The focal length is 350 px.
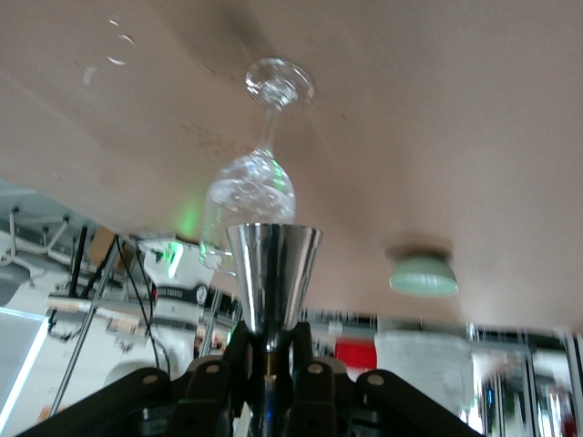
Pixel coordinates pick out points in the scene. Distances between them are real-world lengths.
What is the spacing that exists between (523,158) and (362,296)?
0.772 m

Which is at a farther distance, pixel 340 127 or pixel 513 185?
pixel 513 185

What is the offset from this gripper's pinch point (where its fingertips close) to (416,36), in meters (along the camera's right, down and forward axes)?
(0.111, -0.215, 0.124)

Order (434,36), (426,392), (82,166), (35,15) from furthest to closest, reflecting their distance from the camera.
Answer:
(426,392), (82,166), (35,15), (434,36)

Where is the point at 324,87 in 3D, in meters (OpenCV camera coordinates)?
(0.031, -0.135, 0.354)

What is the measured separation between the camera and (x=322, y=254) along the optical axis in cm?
81.5

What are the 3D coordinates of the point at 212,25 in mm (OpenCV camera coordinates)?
(-72, -173, 308)

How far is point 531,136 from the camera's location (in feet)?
1.208

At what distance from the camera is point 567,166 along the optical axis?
0.403 metres

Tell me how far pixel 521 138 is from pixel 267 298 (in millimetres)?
367

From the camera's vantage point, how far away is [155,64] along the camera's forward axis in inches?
14.16

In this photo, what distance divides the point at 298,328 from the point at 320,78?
268 millimetres

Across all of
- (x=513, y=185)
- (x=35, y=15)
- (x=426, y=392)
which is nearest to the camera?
(x=35, y=15)

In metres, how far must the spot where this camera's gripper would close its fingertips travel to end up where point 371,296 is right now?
0.975

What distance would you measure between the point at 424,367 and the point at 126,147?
4.973 ft

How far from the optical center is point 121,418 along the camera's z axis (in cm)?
9.6

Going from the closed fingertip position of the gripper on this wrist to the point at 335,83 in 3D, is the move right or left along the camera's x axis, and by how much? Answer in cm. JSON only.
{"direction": "right", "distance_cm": 5.1}

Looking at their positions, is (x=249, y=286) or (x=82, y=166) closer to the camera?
(x=249, y=286)

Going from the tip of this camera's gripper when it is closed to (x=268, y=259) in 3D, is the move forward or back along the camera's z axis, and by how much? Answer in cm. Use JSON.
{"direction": "back", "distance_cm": 2.6}

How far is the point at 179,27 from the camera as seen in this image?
31.5cm

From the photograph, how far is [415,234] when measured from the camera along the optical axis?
0.636 meters

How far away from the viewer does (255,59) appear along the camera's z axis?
1.099ft

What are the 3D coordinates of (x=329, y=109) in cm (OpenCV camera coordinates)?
(3.8, -12.2, 38.2)

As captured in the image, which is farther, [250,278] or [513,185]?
[513,185]

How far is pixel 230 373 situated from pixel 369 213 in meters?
0.499

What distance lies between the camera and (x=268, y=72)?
346 mm

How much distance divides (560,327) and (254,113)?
47.11 inches
